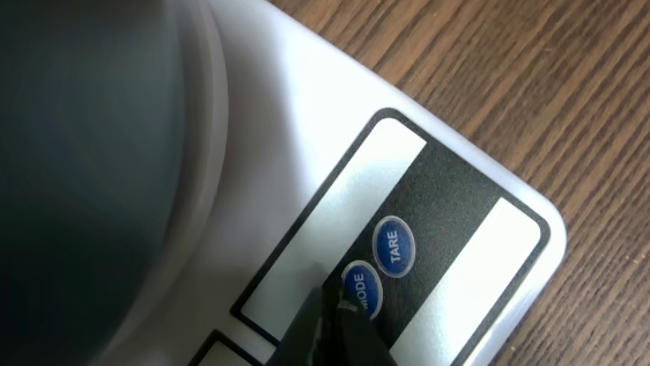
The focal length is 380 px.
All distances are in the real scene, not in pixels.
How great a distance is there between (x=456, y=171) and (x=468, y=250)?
21 mm

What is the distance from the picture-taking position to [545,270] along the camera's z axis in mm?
96

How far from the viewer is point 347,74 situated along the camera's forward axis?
100 millimetres

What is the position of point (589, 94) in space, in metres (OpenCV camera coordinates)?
(0.081, -0.027, 0.111)

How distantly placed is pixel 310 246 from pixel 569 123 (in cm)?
8.7

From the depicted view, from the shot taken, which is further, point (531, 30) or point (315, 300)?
point (531, 30)

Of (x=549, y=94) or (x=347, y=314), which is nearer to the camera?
(x=347, y=314)

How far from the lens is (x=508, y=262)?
0.095 m

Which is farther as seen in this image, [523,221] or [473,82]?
[473,82]

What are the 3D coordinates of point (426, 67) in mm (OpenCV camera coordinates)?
(33, -37, 119)

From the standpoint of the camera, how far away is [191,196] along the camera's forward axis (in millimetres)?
94

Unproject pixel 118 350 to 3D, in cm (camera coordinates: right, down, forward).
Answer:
(-5.4, 4.4, 10.1)

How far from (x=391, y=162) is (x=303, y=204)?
0.025m

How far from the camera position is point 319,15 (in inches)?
4.97

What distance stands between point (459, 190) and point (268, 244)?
0.169 feet

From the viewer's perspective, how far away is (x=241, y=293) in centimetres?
9.9

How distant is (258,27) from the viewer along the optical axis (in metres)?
0.104

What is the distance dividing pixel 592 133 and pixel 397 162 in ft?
0.211

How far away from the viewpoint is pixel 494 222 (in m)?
0.096

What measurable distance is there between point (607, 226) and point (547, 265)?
2.9 centimetres

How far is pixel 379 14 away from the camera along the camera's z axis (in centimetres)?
12.3
